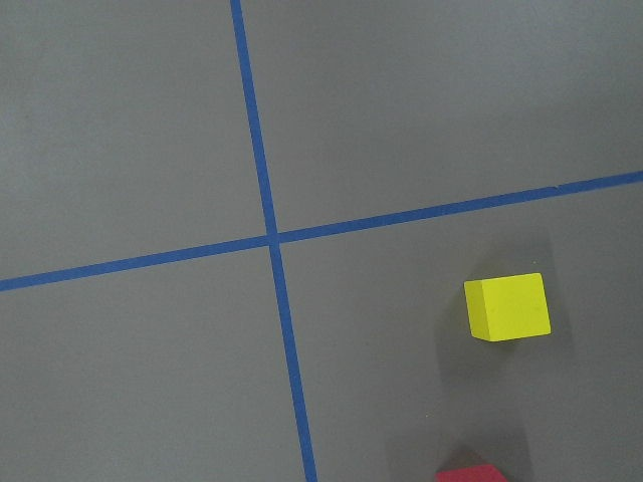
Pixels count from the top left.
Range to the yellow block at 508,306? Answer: approximately 0.372 meters
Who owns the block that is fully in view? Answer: I can't tell from the photo who owns it.
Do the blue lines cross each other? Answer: Yes, they cross
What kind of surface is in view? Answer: A plain grey surface with blue lines
